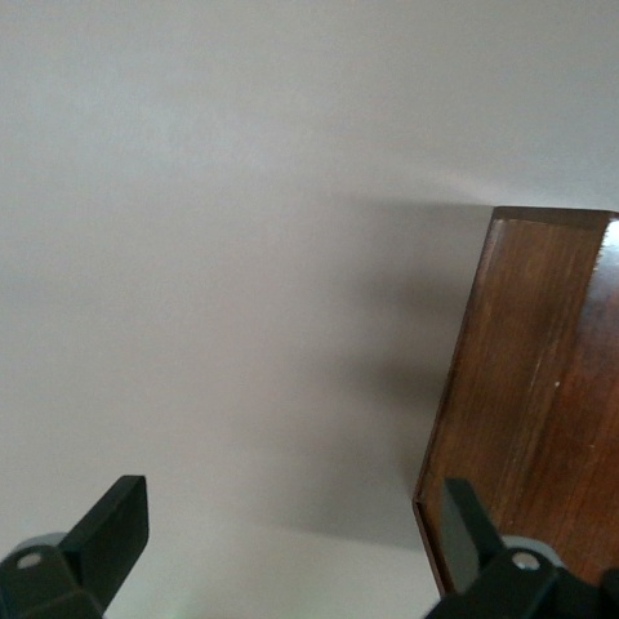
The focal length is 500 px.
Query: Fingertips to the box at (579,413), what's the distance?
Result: The gap is 0.246 m.
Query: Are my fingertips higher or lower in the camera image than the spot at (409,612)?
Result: The fingertips are higher in the camera image.
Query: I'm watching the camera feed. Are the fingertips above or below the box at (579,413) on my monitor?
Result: The fingertips appear below the box at (579,413) in the shot.
